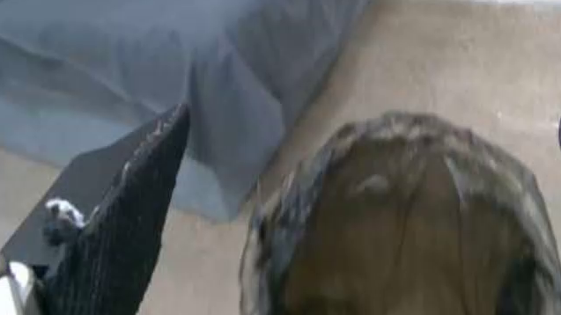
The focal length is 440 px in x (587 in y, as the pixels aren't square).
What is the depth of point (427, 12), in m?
1.163
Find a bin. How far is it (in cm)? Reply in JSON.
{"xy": [273, 240], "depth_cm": 37.5}
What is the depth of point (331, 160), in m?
0.422
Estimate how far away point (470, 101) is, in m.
0.889
